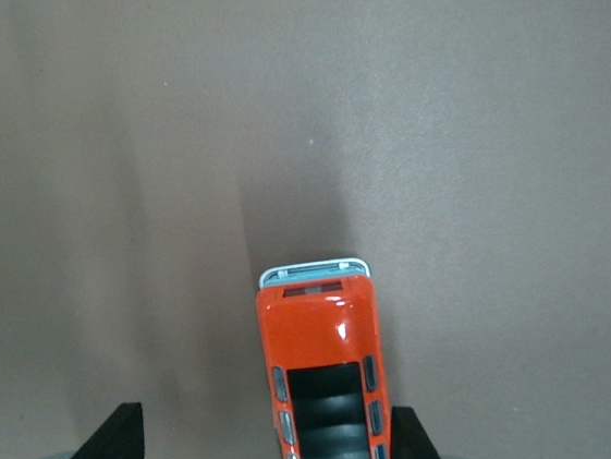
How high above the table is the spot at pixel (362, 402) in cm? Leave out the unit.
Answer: 5.4
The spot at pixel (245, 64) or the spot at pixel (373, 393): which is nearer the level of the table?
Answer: spot at pixel (245, 64)
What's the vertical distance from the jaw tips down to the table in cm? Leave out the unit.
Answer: 4.8
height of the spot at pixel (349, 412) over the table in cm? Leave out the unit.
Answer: 5.5
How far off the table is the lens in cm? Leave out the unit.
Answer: 20.0
